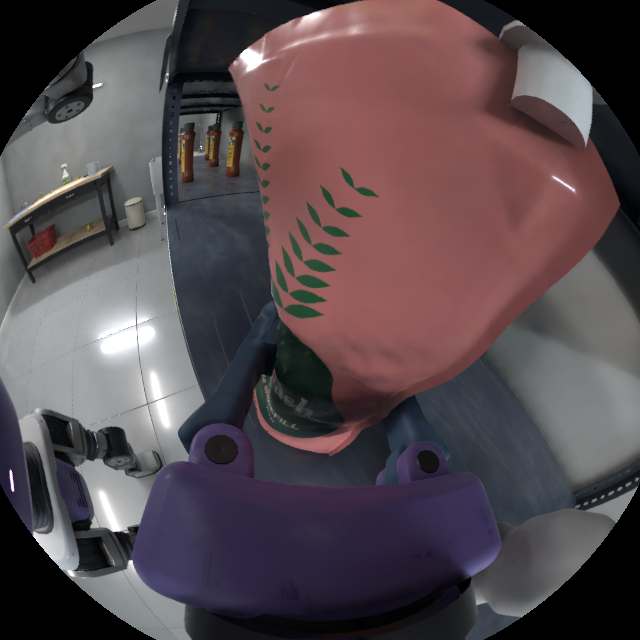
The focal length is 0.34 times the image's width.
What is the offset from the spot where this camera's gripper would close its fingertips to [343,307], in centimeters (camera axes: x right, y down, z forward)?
(0.6, -1.0, -7.2)

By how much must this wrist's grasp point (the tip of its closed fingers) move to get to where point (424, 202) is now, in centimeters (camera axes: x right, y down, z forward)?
(2.0, -2.9, -10.0)

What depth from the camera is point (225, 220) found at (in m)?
0.414

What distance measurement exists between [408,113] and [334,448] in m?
0.188

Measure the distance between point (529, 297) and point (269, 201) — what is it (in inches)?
3.40

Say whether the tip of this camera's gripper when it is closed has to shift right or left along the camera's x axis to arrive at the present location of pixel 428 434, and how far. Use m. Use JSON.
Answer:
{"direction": "right", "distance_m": 0.041}

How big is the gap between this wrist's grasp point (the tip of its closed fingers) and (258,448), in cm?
12.1

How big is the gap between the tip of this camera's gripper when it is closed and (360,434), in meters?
0.124

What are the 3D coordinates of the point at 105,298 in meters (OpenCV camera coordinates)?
(-1.757, -0.176, 1.147)

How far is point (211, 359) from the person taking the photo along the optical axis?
0.205 meters

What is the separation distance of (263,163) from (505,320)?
0.092 meters

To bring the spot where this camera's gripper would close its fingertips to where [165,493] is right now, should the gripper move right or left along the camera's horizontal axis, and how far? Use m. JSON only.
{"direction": "left", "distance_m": 0.030}

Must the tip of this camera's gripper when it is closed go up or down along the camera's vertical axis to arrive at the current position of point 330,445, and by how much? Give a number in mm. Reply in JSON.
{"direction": "down", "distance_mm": 80}

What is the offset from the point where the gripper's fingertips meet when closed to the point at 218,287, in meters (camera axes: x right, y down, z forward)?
(-0.141, -0.051, 0.140)

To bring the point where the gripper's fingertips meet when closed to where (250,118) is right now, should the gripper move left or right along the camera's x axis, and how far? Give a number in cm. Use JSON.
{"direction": "left", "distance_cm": 2.7}

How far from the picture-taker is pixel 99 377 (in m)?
0.794

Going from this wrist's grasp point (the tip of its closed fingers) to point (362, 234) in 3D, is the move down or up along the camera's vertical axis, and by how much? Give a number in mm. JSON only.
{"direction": "up", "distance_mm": 26}

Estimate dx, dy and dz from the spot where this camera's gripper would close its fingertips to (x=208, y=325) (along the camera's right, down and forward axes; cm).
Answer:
(-13.2, 0.0, 9.6)

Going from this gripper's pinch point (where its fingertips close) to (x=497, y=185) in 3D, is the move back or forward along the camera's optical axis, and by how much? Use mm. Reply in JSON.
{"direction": "back", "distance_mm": 113}

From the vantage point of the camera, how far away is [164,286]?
1.390 m
